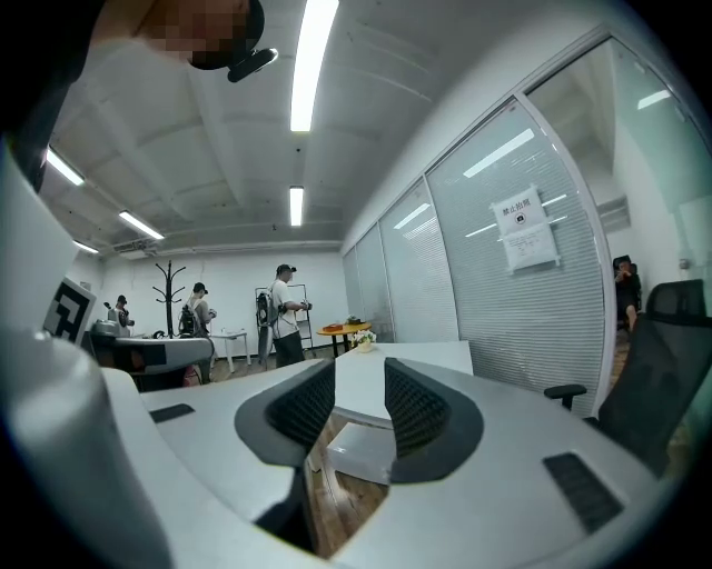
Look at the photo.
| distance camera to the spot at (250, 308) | 3.98 metres |
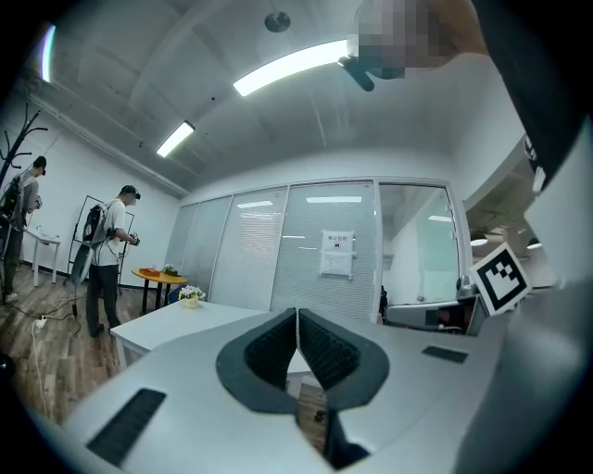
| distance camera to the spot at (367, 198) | 1.47 metres |
